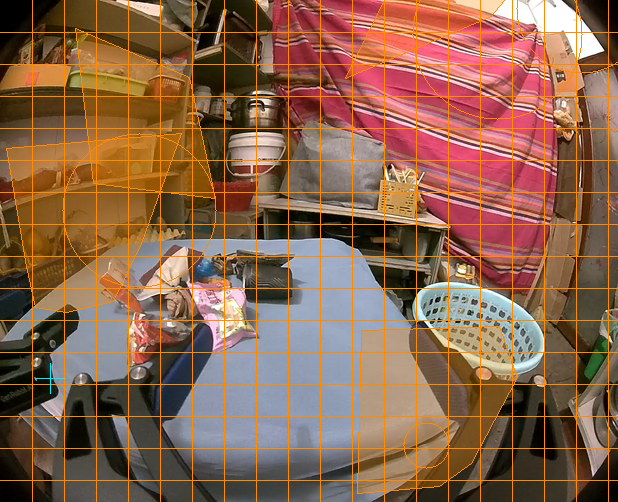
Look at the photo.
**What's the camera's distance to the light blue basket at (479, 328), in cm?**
38.0 cm

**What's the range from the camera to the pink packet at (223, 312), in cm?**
27.9 cm

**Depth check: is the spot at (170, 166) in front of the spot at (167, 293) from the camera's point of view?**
no

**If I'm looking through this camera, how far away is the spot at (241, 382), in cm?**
20.7 cm

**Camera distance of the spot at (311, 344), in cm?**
27.2 cm

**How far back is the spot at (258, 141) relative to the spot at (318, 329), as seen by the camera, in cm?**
72.6 cm

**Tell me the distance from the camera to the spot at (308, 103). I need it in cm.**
113.2 cm

